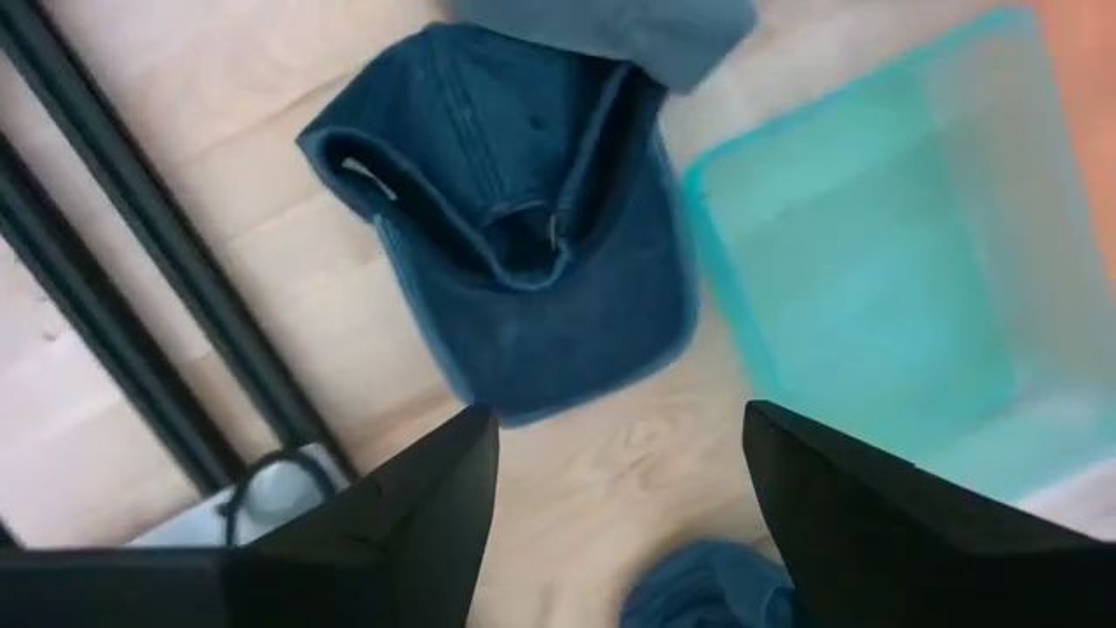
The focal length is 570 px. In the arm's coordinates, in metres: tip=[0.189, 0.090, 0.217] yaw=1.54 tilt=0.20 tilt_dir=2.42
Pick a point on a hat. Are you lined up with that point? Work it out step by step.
Hat: pixel (485, 145)
Spot straight below the gripper: (535, 286)
Error right in the image ≈ -0.024 m
Error up in the image ≈ 0.071 m
Image right, in the arm's axes = (cos(yaw), sin(yaw)) = (cos(1.54), sin(1.54)) = (0.031, 1.000)
Image up, in the arm's axes = (-sin(yaw), cos(yaw)) = (-1.000, 0.031)
Move = error right × image right + error up × image up = -0.024 × (0.031, 1.000) + 0.071 × (-1.000, 0.031) = (-0.072, -0.022) m
Goal = tip + move = (0.189, 0.090) + (-0.072, -0.022) = (0.117, 0.068) m
Length of the move = √((-0.072)² + (-0.022)²) = 0.075 m
Lined up (within 0.02 m)? 0.075 ≥ 0.02, so no
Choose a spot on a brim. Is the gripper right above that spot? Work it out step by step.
Brim: pixel (541, 349)
Spot straight below the gripper: (535, 286)
Error right in the image ≈ 0.003 m
Error up in the image ≈ -0.038 m
Image right, in the arm's axes = (cos(yaw), sin(yaw)) = (cos(1.54), sin(1.54)) = (0.031, 1.000)
Image up, in the arm's axes = (-sin(yaw), cos(yaw)) = (-1.000, 0.031)
Move = error right × image right + error up × image up = 0.003 × (0.031, 1.000) + (-0.038) × (-1.000, 0.031) = (0.038, 0.002) m
Goal = tip + move = (0.189, 0.090) + (0.038, 0.002) = (0.227, 0.092) m
Length of the move = √(0.038² + 0.002²) = 0.038 m
Lined up (within 0.02 m)? 0.038 ≥ 0.02, so no
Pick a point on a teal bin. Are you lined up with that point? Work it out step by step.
Teal bin: pixel (890, 211)
Spot straight below the gripper: (535, 286)
Error right in the image ≈ 0.222 m
Error up in the image ≈ 0.038 m
Image right, in the arm's axes = (cos(yaw), sin(yaw)) = (cos(1.54), sin(1.54)) = (0.031, 1.000)
Image up, in the arm's axes = (-sin(yaw), cos(yaw)) = (-1.000, 0.031)
Move = error right × image right + error up × image up = 0.222 × (0.031, 1.000) + 0.038 × (-1.000, 0.031) = (-0.031, 0.223) m
Goal = tip + move = (0.189, 0.090) + (-0.031, 0.223) = (0.158, 0.313) m
Length of the move = √((-0.031)² + 0.223²) = 0.225 m
Lined up (within 0.02 m)? 0.225 ≥ 0.02, so no
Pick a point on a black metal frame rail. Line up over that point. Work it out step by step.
Black metal frame rail: pixel (32, 42)
Spot straight below the gripper: (535, 286)
Error right in the image ≈ -0.248 m
Error up in the image ≈ 0.122 m
Image right, in the arm's axes = (cos(yaw), sin(yaw)) = (cos(1.54), sin(1.54)) = (0.031, 1.000)
Image up, in the arm's axes = (-sin(yaw), cos(yaw)) = (-1.000, 0.031)
Move = error right × image right + error up × image up = -0.248 × (0.031, 1.000) + 0.122 × (-1.000, 0.031) = (-0.130, -0.244) m
Goal = tip + move = (0.189, 0.090) + (-0.130, -0.244) = (0.059, -0.154) m
Length of the move = √((-0.130)² + (-0.244)²) = 0.276 m
Lined up before the move (within 0.02 m)? 0.276 ≥ 0.02, so no
